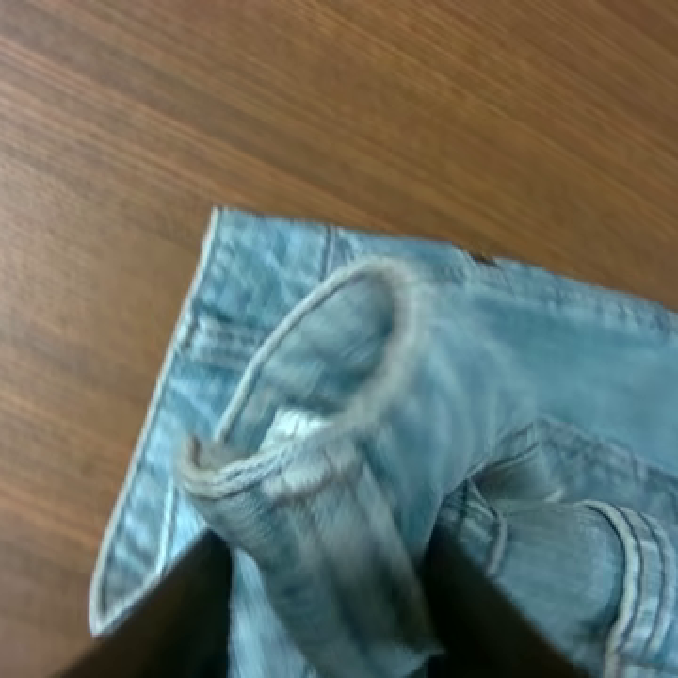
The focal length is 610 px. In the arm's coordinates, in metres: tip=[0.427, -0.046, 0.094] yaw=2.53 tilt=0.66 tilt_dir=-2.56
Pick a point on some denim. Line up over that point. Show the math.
Denim: at (673, 481)
Spot straight below the gripper: (236, 493)
Offset right in the picture ≈ 0.171 m
Offset up in the picture ≈ 0.002 m
Picture right, in the arm's axes = (cos(yaw), sin(yaw)) = (cos(2.53), sin(2.53)) = (-0.819, 0.574)
Picture up, in the arm's axes = (-sin(yaw), cos(yaw)) = (-0.574, -0.819)
Move = offset right × picture right + offset up × picture up = 0.171 × (-0.819, 0.574) + 0.002 × (-0.574, -0.819) = (-0.141, 0.097) m
Target = tip + move = (0.427, -0.046) + (-0.141, 0.097) = (0.286, 0.051) m
Distance to move = √((-0.141)² + 0.097²) = 0.171 m
Lined up before moving (within 0.02 m)? 0.171 ≥ 0.02, so no
